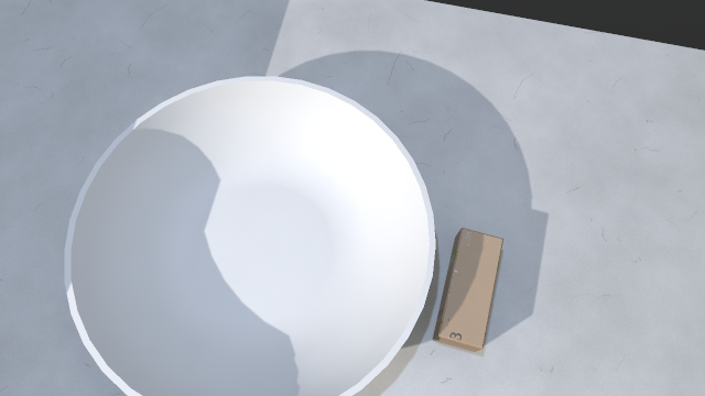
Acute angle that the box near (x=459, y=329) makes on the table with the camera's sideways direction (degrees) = 74
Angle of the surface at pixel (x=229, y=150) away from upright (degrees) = 57
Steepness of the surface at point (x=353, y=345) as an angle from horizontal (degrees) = 41
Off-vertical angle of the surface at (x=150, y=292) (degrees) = 57
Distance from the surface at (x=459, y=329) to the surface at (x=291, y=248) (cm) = 10
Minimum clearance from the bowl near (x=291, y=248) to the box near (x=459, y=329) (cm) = 2
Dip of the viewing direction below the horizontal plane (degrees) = 69
